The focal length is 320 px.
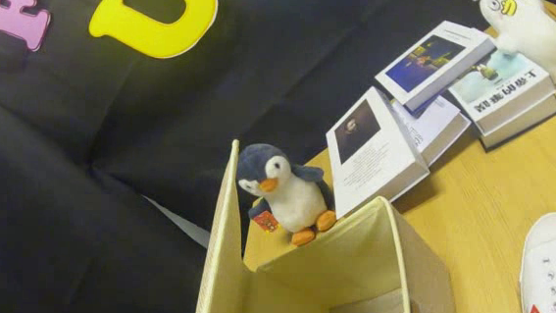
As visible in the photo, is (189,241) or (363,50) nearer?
(363,50)

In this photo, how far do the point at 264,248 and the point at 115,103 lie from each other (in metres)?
0.68

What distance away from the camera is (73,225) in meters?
0.81

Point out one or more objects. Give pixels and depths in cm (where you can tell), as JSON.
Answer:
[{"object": "storage box lid", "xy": [217, 257]}, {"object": "wooden table", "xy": [493, 208]}, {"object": "penguin plush", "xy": [282, 193], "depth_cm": 60.5}, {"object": "white plush", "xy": [532, 33]}]

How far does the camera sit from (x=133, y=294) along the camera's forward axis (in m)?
0.79

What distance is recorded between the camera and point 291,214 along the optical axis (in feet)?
2.04

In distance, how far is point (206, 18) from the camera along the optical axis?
0.77 meters

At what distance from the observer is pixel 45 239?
711 mm

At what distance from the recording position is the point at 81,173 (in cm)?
95.7

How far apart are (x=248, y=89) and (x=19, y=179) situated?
0.78m

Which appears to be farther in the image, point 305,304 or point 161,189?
point 161,189

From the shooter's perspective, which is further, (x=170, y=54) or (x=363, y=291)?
(x=170, y=54)

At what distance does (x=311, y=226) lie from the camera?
63.8cm

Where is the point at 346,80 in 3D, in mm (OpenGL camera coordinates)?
(192, 236, -837)

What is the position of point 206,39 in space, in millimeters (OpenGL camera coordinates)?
(-163, 366, -801)

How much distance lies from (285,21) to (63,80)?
0.72 m

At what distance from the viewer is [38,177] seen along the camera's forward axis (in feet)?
2.72

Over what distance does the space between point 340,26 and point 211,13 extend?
12.68 inches
